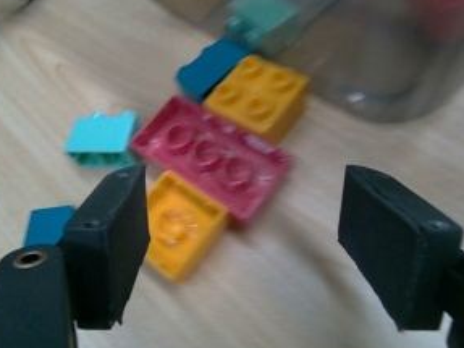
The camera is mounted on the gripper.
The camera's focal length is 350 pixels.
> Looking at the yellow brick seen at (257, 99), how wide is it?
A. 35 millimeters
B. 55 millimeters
A
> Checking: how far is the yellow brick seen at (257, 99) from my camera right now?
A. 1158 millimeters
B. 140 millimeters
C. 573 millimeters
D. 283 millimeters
B
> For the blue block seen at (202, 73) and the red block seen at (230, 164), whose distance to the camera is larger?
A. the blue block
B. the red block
A
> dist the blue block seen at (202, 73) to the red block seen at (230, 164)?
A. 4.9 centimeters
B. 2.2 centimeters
A
